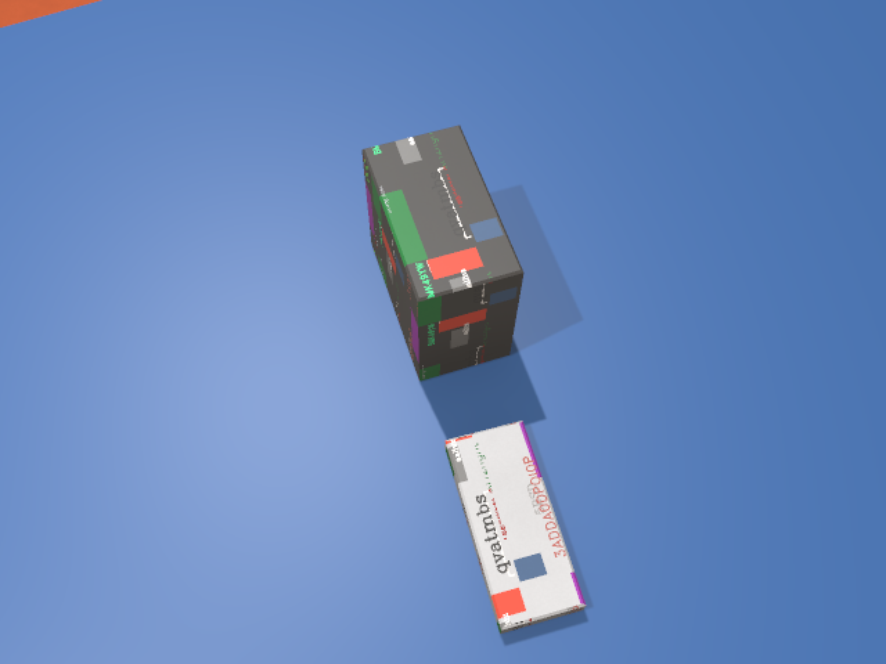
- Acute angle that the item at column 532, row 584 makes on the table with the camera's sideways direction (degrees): 74
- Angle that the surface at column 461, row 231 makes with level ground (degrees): 0
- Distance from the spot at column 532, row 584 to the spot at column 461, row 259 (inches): 4
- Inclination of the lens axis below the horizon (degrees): 62
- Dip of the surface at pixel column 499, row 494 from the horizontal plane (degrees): 0
